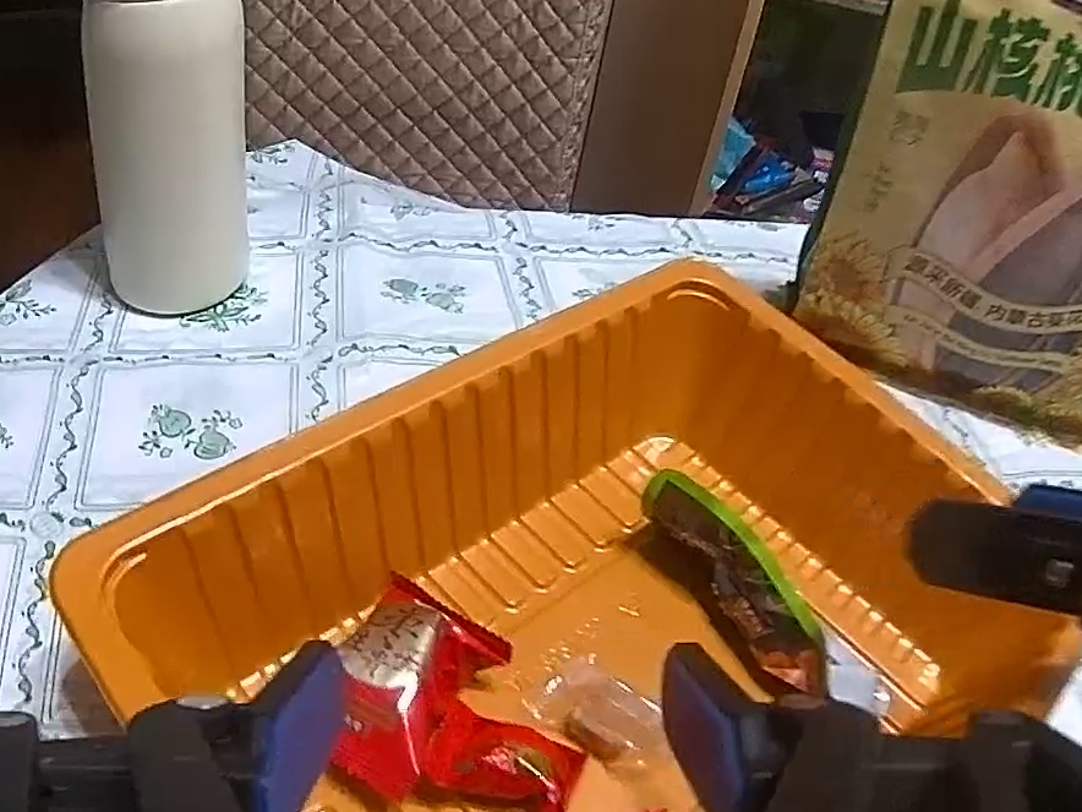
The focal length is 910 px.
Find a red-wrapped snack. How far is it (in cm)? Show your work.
Pixel: (410, 655)
Endpoints: (338, 644), (438, 717)
Size in the image = √((438 − 338)² + (717 − 644)²) = 124 px
Actual size ≈ 3.6 cm
Depth = focal length × actual size / size in the image = 910 × 3.6 / 124 = 26.4 cm
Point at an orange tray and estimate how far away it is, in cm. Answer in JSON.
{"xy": [492, 478], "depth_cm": 32.0}
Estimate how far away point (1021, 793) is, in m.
0.07
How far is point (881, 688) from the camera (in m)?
0.30
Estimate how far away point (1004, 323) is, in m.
0.39
